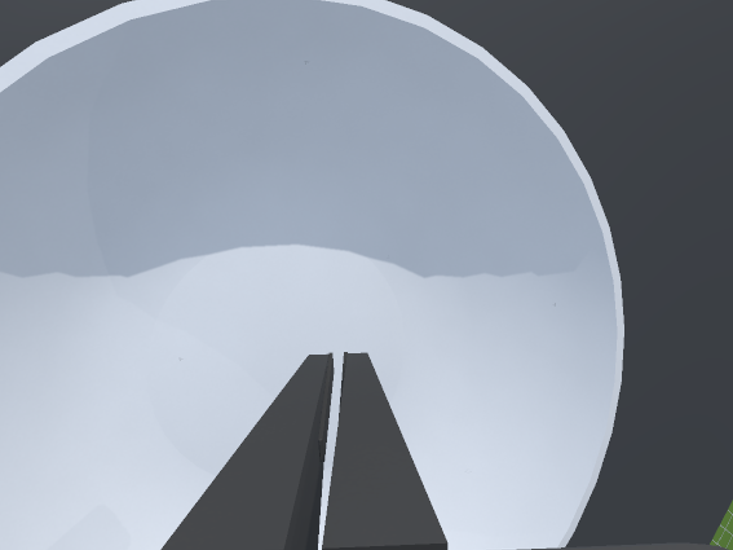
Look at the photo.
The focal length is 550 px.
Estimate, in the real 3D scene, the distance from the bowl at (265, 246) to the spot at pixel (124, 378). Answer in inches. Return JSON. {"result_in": 2.1}
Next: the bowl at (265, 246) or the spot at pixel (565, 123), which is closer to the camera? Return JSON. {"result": "bowl at (265, 246)"}
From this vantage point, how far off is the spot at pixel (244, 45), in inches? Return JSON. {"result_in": 4.8}
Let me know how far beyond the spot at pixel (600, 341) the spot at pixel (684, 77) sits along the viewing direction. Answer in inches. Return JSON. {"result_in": 2.3}
